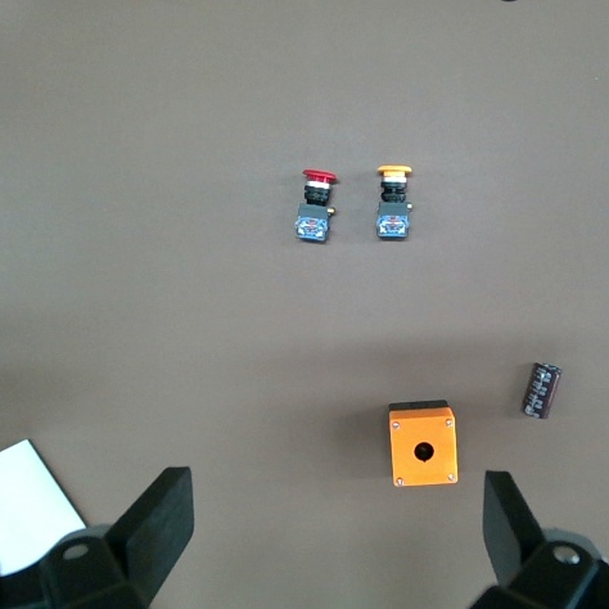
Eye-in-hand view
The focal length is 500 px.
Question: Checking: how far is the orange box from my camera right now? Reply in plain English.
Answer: It's roughly 0.550 m from the lens.

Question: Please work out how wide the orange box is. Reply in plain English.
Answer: Approximately 0.073 m.

